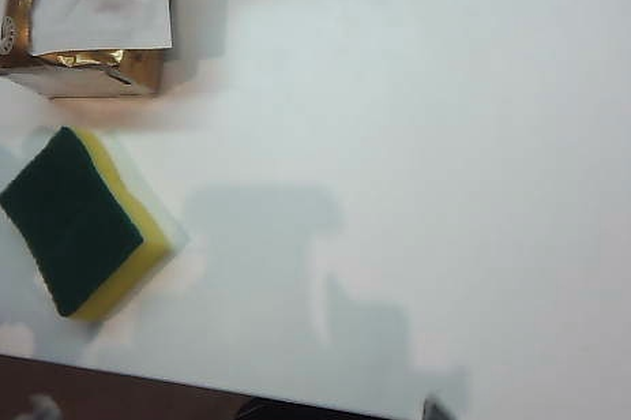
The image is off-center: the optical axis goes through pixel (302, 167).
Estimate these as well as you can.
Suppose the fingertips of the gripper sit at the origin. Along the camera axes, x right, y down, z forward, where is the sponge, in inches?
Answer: -4.6, 0.2, 10.9
